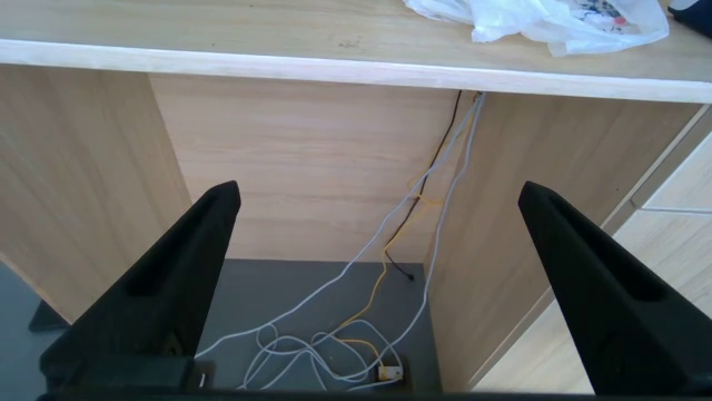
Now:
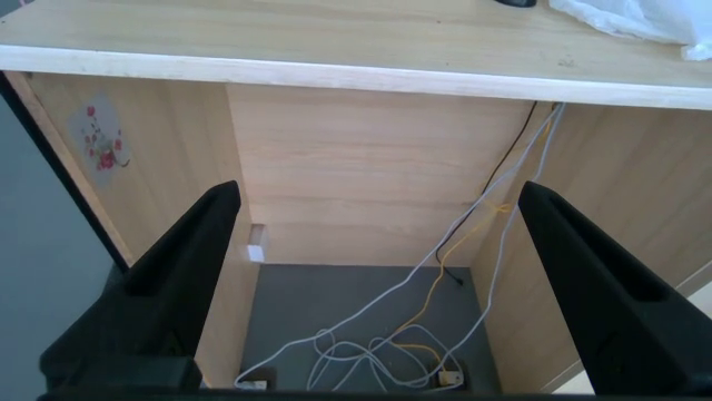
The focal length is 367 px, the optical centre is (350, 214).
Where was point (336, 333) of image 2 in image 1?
[279, 327]
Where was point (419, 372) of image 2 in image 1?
[359, 367]
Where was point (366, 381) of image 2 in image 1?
[305, 375]
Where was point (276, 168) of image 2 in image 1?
[209, 161]
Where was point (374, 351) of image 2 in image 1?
[315, 345]
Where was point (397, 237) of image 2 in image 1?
[344, 232]
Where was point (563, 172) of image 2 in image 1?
[484, 163]
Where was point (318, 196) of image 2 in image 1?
[257, 189]
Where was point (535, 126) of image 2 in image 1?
[461, 117]
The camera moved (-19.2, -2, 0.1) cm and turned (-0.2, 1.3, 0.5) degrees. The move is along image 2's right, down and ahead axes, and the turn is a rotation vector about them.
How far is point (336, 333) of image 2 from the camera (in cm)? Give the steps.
In image 1: (279, 327)
Lens distortion: small
With the camera's turn undone = (279, 327) rotated by (0.2, -1.3, -0.5) degrees = (271, 327)
Shift in x = 271 - 336 = -65 px
Pixels from centre = 271 - 350 = -79 px
Depth = (focal length * move right - pixels from centre * move ahead) / shift = (367 * (-19.2) - (-79) * 0.1) / (-65) = (-7046.4 - (-7.9)) / (-65) = -7038.5 / (-65) = 108.3 cm
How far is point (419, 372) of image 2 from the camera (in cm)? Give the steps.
In image 1: (359, 367)
Lens distortion: small
With the camera's turn undone = (359, 367) rotated by (0.2, -1.3, -0.5) degrees = (352, 365)
Shift in x = 352 - 419 = -67 px
Pixels from centre = 352 - 350 = 2 px
Depth = (focal length * move right - pixels from centre * move ahead) / shift = (367 * (-19.2) - 2 * 0.1) / (-67) = (-7046.4 - 0.2) / (-67) = -7046.6 / (-67) = 105.2 cm
